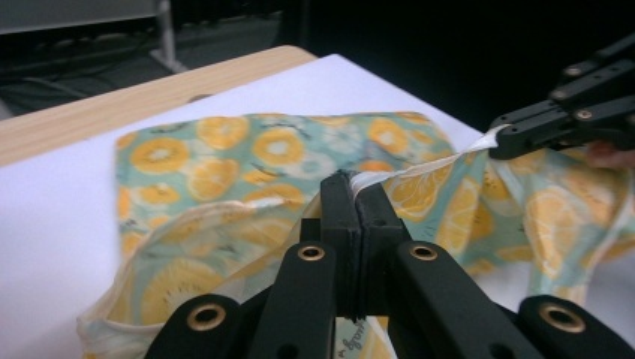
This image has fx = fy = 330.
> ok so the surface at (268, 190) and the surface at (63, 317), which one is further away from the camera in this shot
the surface at (268, 190)
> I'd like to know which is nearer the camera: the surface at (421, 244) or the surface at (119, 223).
the surface at (421, 244)
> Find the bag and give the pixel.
(225, 153)
